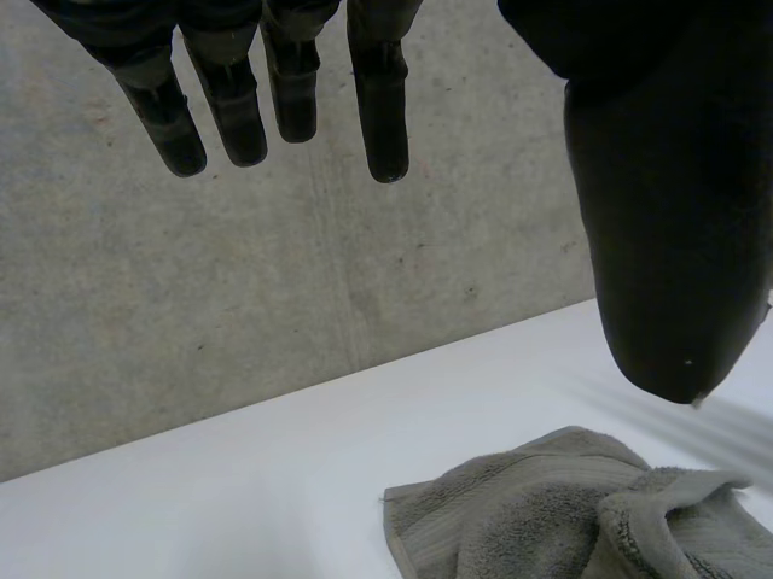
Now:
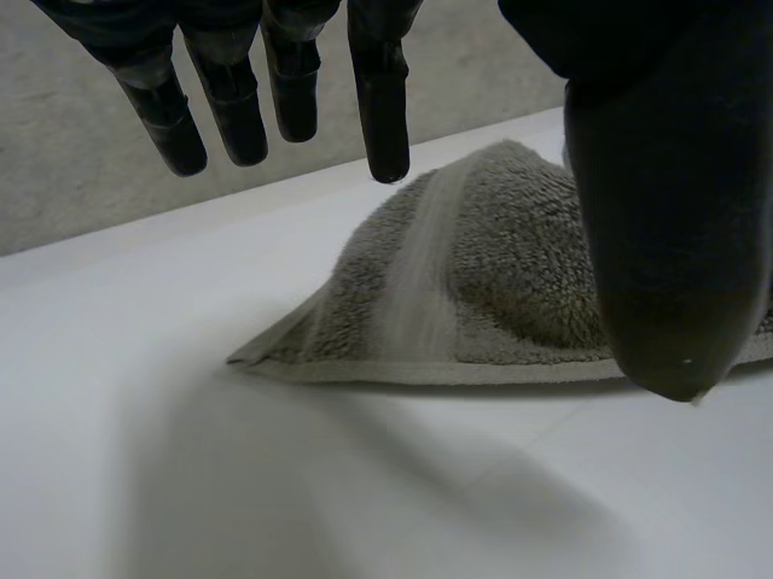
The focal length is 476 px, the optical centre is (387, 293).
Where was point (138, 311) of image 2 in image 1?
[299, 524]
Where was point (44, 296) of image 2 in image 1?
[228, 485]
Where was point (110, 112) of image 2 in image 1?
[277, 315]
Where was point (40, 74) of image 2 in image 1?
[235, 292]
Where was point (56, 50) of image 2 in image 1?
[248, 275]
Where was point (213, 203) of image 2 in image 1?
[345, 381]
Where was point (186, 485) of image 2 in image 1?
out of view
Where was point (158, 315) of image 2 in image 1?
[315, 532]
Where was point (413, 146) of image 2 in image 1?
[517, 324]
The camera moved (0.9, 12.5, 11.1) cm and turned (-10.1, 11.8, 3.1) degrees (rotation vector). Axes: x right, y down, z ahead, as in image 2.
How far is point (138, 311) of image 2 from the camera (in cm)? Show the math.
Match in image 1: (299, 524)
Lens distortion: small
Corrected for the turn = (299, 524) rotated by (10.1, -11.8, -3.1) degrees = (213, 444)
Shift in y = 444 − 311 = 133 px
Pixels from centre = 444 − 293 = 151 px
Depth = (focal length × move down − pixels from centre × move ahead) ÷ shift = (476 × 12.5 − 151 × 11.1) ÷ 133 = (5950 − 1676.1) ÷ 133 = 4273.9 ÷ 133 = 32.1 cm
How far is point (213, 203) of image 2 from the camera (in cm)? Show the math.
Match in image 1: (345, 381)
Lens distortion: small
Corrected for the turn = (345, 381) rotated by (10.1, -11.8, -3.1) degrees = (247, 303)
Shift in y = 303 − 203 = 100 px
Pixels from centre = 303 − 293 = 10 px
Depth = (focal length × move down − pixels from centre × move ahead) ÷ shift = (476 × 12.5 − 10 × 11.1) ÷ 100 = (5950 − 111) ÷ 100 = 5839 ÷ 100 = 58.4 cm
